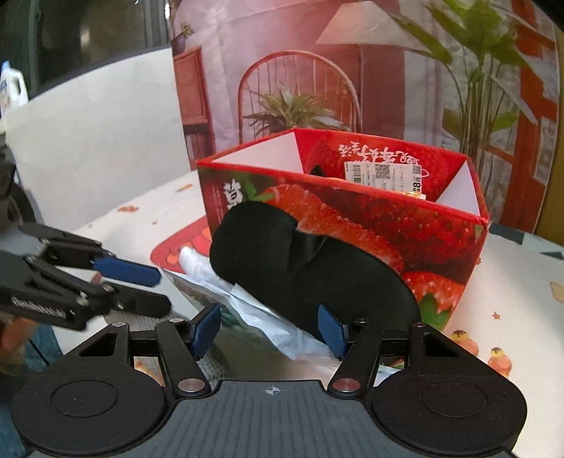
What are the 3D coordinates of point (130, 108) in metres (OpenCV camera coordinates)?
(-0.675, -0.663, 1.010)

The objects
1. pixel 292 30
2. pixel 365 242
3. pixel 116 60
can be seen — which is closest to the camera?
pixel 365 242

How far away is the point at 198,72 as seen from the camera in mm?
794

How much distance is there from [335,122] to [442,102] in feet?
0.96

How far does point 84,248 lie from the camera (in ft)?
0.61

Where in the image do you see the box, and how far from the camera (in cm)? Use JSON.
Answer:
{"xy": [353, 218], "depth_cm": 21.4}

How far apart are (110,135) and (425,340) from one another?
4.584 feet

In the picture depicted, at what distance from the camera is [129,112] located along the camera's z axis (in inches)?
40.13

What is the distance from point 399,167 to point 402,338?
1.186 ft

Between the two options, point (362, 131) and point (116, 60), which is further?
point (116, 60)

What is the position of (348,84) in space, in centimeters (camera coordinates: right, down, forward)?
(19.2, -40.7, 55.3)

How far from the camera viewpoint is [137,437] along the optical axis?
37mm

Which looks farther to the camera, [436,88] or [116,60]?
[116,60]

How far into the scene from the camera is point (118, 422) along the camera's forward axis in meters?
0.04

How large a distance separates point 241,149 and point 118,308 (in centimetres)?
28.4

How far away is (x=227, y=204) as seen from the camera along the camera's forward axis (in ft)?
1.00

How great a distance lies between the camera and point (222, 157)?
13.06 inches

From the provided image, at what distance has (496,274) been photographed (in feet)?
0.88

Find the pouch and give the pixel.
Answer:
[253,317]
